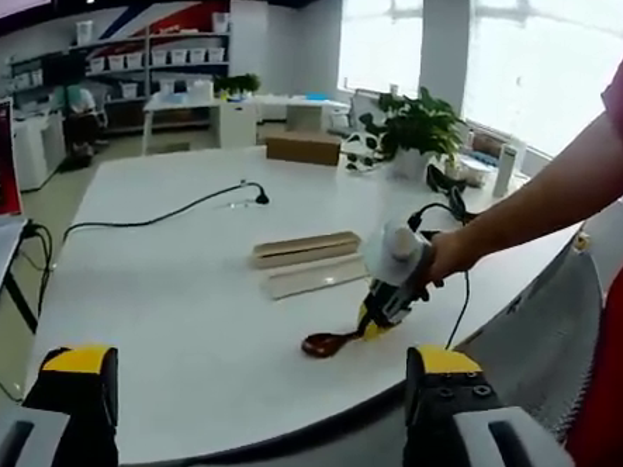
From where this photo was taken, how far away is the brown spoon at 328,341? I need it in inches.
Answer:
Approximately 16.4 inches.
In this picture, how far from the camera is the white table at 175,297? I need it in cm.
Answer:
Around 46.4 centimetres.
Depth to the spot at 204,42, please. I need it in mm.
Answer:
It's about 4861 millimetres away.
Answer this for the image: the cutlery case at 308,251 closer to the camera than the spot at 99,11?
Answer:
yes
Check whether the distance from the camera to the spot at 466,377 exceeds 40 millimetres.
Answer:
yes
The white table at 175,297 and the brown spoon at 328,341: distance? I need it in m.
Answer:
I'd say 0.266 metres.
